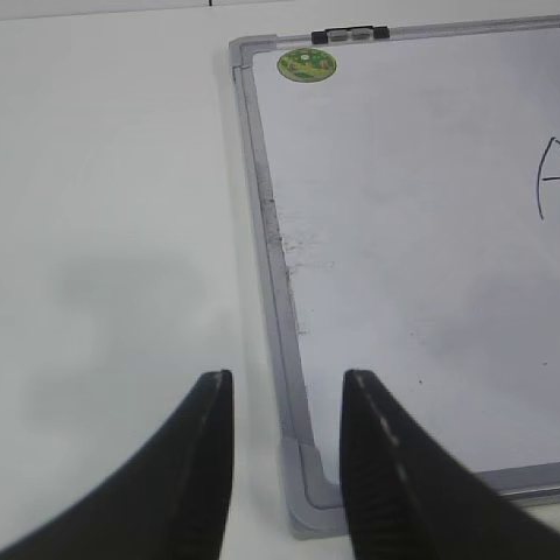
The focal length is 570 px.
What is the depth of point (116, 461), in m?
0.312
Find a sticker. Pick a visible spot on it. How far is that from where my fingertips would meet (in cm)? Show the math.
Where the fingertips would meet: pixel (289, 430), depth ~ 12.0 cm
Sticker: pixel (303, 64), depth ~ 53.5 cm
Ahead = object depth - fingertip depth = 53.5 - 12.0 = 41.5 cm
Right of the fingertips ~ 2.3 cm
Down from the fingertips ~ -21.8 cm
Total distance = sqrt(ahead**2 + right**2 + down**2) = sqrt(41.5**2 + 2.3**2 + (-21.8)**2) = 46.9 cm
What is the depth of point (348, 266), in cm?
38.9
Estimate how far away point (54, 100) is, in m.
0.513
